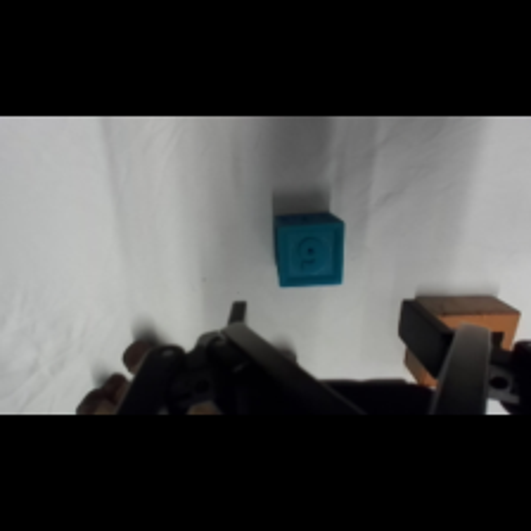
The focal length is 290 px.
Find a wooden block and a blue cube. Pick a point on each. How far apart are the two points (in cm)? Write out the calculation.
Wooden block: pixel (494, 314), depth: about 27.6 cm
Blue cube: pixel (309, 247), depth: about 24.7 cm
Difference across the image: about 19.3 cm
Depth difference = 27.6 - 24.7 = 2.9 cm
Distance = sqrt(difference across the image^2 + depth difference^2) = sqrt(19.3^2 + 2.9^2) = 19.5 cm
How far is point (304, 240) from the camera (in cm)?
24.4
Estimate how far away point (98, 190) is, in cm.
27.7
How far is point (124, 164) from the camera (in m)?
0.269
